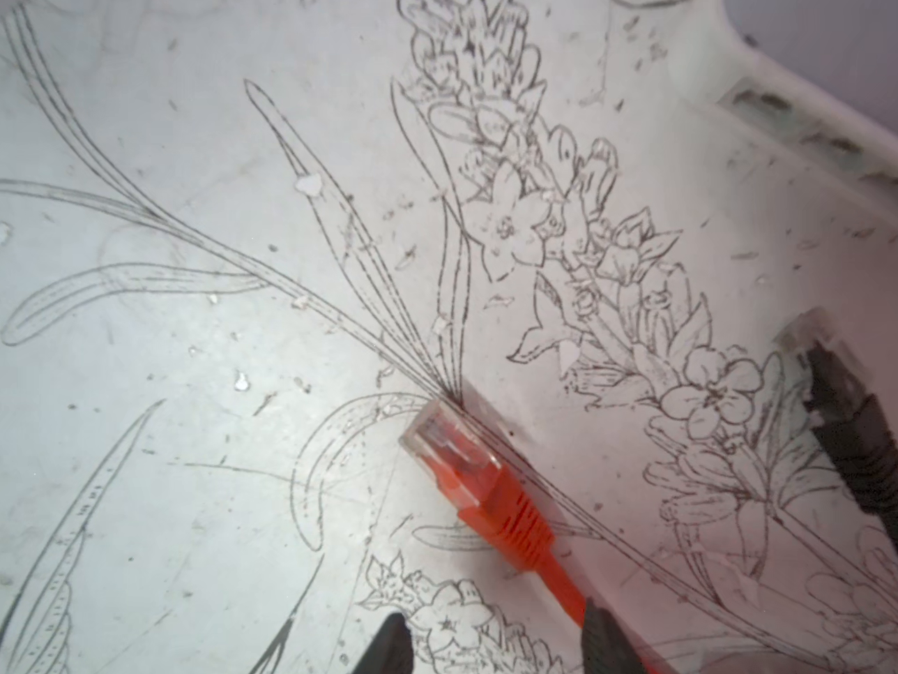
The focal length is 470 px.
Query: Would pushing the orange plug at x=468, y=472 to the right, as seen from the camera, move it toward the black plug at x=844, y=413?
Result: yes
Query: Is it wrong to say that the black plug at x=844, y=413 sits left of the orange plug at x=468, y=472 from the camera's point of view?
Result: yes
